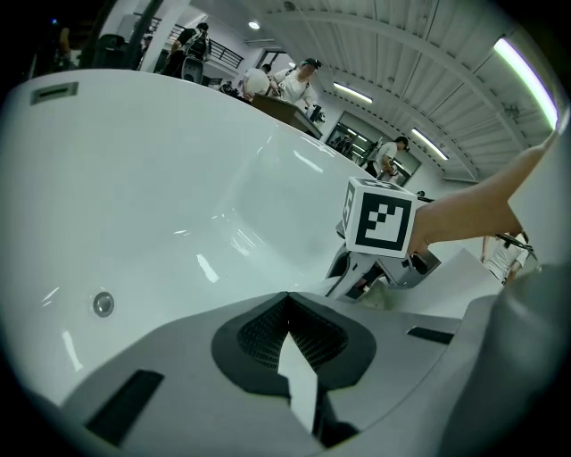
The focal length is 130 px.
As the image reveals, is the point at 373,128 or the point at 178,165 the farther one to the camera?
the point at 373,128

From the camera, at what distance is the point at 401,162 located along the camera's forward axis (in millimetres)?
3842

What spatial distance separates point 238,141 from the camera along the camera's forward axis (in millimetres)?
437

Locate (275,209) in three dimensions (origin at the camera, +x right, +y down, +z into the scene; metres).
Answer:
(-0.047, -0.078, 0.537)

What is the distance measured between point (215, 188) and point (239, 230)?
19.3cm

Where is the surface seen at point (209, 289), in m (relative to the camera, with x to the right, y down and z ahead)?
(-0.224, 0.176, 0.341)

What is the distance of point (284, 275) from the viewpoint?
0.505m

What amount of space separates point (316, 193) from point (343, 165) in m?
0.140

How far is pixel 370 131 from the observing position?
3.857 m

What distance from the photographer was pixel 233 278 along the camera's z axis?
1.327ft

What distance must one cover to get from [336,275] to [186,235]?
1.606 feet

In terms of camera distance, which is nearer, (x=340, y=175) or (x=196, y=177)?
(x=196, y=177)

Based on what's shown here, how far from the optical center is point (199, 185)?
403 millimetres

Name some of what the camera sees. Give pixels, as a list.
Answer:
- drain (104,304)

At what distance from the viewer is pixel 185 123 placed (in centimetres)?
25.6

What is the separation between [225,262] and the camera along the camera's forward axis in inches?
16.88

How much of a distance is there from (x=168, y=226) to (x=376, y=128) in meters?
6.097
